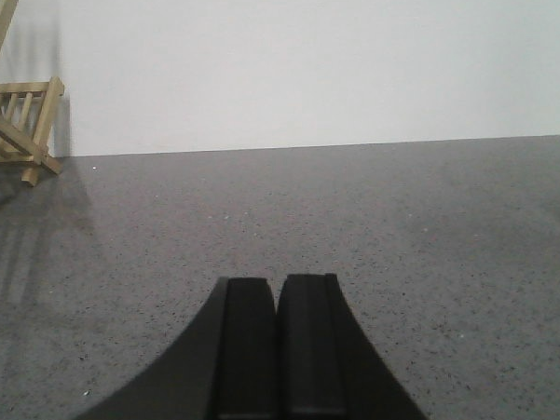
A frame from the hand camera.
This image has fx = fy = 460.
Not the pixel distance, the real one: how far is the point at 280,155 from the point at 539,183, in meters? Roughly 0.333 meters in a straight line.
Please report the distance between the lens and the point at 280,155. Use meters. Looks like 0.674 meters.
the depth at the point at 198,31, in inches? The point at 198,31 sits about 25.7 inches away.
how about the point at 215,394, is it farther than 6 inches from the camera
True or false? false
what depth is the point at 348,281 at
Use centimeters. It's 35.7 centimeters away.
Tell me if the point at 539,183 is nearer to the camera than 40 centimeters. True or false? false
